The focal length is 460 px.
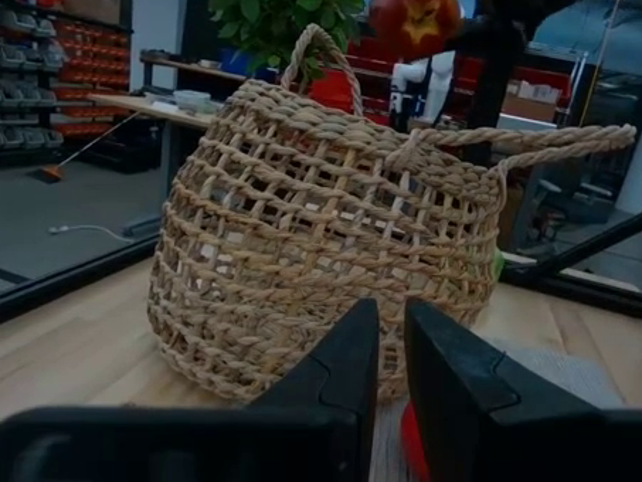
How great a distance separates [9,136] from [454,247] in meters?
4.425

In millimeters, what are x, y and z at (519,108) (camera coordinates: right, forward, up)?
(1391, 3113, 929)

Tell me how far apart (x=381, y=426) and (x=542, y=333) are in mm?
331

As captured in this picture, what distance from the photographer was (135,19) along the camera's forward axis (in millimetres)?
4760

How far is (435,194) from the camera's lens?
27.4 cm

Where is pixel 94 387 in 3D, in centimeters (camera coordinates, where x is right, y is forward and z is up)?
(-17.1, 35.9, -11.1)

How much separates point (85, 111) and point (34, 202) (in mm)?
1459

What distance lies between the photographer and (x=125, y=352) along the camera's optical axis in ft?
1.334

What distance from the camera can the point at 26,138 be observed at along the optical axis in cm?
390.4

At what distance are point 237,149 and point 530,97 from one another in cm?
336.4

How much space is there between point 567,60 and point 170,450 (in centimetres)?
505.2

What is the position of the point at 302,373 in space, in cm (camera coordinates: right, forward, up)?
(-0.3, 6.8, -2.0)

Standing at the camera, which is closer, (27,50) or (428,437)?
(428,437)

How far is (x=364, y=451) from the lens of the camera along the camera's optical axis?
0.072 meters

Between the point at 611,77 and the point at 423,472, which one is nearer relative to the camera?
the point at 423,472

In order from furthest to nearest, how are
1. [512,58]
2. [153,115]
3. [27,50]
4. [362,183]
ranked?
[27,50] → [153,115] → [512,58] → [362,183]

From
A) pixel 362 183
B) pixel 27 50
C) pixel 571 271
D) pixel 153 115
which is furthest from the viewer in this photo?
pixel 27 50

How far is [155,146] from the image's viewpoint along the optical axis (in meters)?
4.284

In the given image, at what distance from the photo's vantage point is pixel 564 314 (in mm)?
647

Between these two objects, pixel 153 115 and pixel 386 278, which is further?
pixel 153 115

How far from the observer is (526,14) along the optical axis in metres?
0.378

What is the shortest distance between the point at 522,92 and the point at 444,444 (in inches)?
139.14

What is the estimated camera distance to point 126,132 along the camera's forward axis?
14.141 feet
